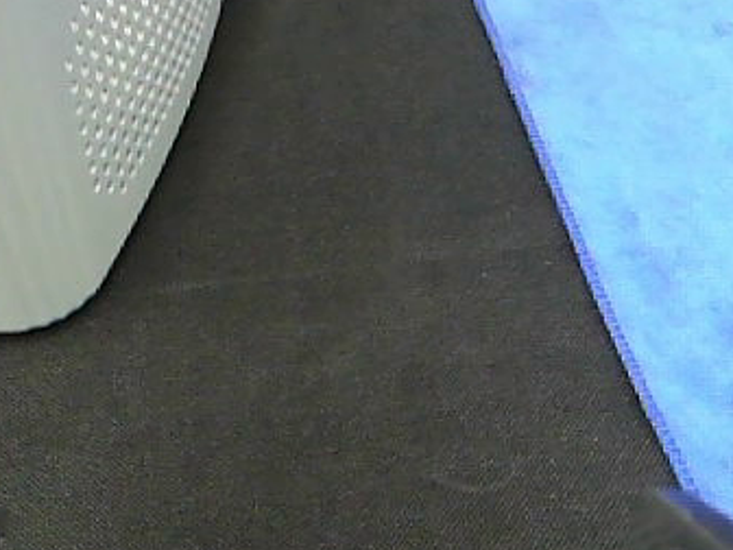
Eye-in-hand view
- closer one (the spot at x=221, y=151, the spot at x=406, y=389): spot at x=406, y=389
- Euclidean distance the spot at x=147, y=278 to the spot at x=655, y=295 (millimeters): 214
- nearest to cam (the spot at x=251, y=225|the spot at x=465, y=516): spot at x=465, y=516
